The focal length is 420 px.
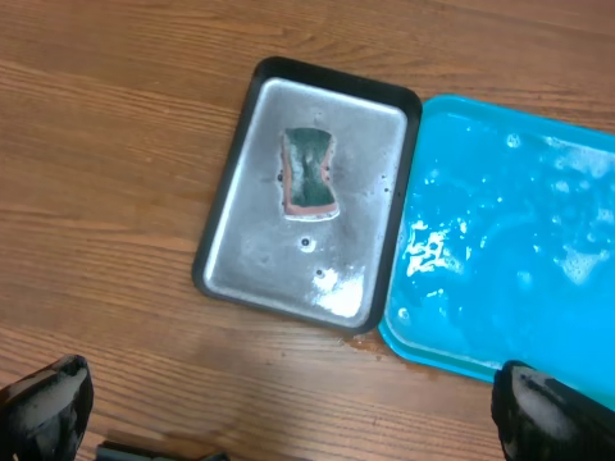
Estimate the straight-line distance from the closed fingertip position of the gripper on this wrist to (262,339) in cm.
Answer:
33.1

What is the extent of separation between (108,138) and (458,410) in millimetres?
467

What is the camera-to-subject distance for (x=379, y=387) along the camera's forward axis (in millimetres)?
413

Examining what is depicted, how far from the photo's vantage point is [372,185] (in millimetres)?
457

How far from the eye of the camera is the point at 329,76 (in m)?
0.471

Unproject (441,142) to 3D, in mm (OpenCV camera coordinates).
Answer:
(152, -100, 480)

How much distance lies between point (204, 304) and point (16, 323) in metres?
0.186

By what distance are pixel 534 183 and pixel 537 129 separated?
6.6 centimetres

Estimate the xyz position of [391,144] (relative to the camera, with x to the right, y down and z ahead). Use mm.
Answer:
(94, -97, 471)

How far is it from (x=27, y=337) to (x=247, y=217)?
0.812 feet

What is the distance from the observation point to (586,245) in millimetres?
462

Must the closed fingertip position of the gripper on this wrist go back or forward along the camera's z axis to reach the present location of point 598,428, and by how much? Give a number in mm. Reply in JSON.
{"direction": "back", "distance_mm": 29}

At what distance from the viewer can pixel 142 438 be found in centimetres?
38.4

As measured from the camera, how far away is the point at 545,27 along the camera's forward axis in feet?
1.759

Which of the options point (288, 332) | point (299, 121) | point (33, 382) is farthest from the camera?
point (299, 121)

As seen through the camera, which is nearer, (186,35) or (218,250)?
(218,250)

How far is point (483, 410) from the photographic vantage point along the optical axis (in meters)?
0.415

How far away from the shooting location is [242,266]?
424 mm

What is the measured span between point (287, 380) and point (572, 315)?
0.999ft

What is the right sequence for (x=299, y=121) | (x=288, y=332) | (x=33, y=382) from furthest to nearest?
(x=299, y=121), (x=288, y=332), (x=33, y=382)

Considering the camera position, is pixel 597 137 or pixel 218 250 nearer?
pixel 218 250

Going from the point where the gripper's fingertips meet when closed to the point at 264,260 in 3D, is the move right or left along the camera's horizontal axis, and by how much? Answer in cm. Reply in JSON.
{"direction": "left", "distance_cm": 4.0}

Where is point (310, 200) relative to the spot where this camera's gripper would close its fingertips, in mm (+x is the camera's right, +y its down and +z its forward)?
(7, -65, 330)

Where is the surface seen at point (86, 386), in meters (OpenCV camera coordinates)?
(-0.051, 0.036, 0.093)

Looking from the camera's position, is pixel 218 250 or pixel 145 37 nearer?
pixel 218 250

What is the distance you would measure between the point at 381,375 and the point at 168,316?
0.221m

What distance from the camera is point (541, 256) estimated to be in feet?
1.494
